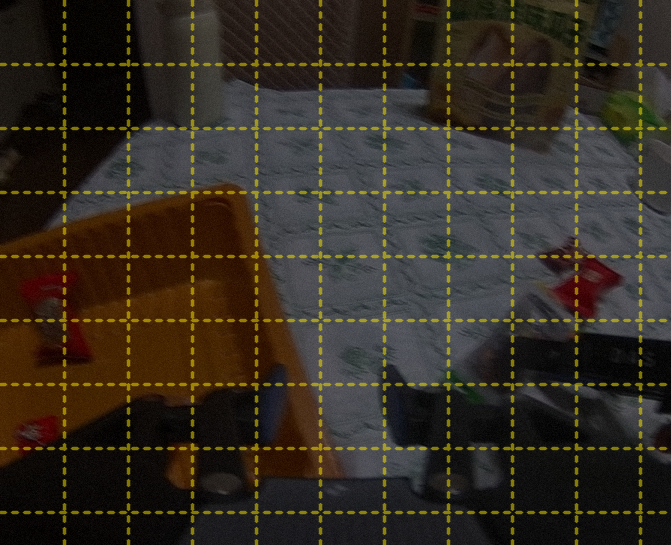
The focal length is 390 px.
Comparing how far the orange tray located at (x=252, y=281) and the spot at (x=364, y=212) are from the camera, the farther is the spot at (x=364, y=212).
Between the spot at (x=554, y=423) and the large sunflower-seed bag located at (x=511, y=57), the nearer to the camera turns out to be the spot at (x=554, y=423).
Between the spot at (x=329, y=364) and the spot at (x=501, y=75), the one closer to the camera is the spot at (x=329, y=364).
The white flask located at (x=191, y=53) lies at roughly 36.7 cm from the camera.
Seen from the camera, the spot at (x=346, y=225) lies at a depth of 33.9 cm.
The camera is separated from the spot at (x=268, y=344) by 19.3 cm.
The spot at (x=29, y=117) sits 181.7 cm from the camera.
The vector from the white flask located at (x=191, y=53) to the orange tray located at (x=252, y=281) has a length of 32.0 cm.
